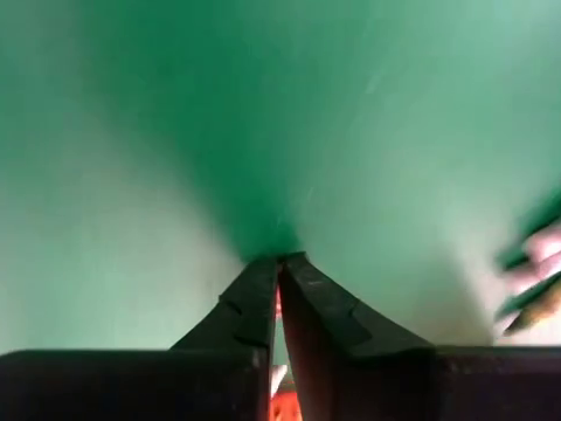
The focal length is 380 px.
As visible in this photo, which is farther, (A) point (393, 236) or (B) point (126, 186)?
(A) point (393, 236)

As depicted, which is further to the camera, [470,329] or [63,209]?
[470,329]

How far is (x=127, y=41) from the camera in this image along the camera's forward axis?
66 mm

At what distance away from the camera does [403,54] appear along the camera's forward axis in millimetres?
84

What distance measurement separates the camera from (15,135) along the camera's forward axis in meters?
0.069

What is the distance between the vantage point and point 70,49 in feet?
0.210

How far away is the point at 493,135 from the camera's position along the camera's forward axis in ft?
0.350

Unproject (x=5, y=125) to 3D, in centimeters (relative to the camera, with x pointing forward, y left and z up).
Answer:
(6.8, 5.3, 1.6)

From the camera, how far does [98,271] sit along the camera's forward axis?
0.096 metres

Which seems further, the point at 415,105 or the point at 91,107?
the point at 415,105

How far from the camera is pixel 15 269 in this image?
8.8cm

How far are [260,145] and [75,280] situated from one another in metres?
0.060

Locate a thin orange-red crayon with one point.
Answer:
(277, 301)

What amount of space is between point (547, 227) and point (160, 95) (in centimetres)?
13.7

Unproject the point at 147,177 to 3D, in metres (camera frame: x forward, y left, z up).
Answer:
(0.084, 0.030, 0.008)

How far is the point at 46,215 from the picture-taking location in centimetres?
8.2

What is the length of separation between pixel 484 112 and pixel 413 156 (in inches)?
0.80

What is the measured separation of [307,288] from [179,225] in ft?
0.118
